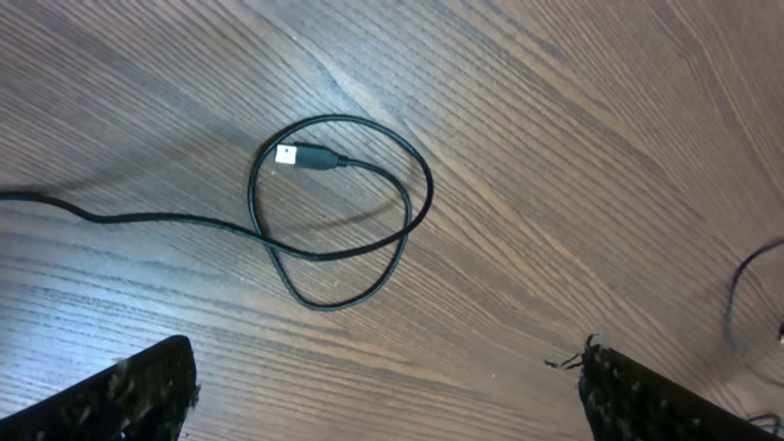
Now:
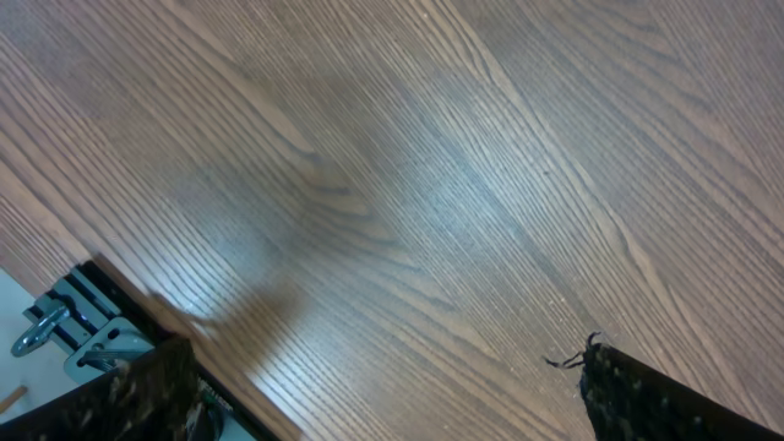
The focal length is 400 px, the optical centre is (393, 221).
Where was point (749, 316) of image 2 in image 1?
[506, 134]
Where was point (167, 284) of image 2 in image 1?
out of view
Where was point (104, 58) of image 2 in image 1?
out of view
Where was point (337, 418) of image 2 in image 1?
hidden
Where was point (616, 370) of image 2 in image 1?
on the gripper
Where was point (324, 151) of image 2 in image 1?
out of view
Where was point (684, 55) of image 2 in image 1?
out of view
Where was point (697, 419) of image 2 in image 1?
on the gripper
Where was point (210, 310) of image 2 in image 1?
out of view
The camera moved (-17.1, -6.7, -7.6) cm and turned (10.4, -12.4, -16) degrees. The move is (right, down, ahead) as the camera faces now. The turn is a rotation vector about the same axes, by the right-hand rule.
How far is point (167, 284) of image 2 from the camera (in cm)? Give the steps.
Same point in image 1: out of view, so can't triangulate
Estimated depth ≈ 34.0 cm
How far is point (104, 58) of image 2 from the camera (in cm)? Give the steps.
Same point in image 1: out of view, so can't triangulate
Estimated depth ≈ 31.1 cm
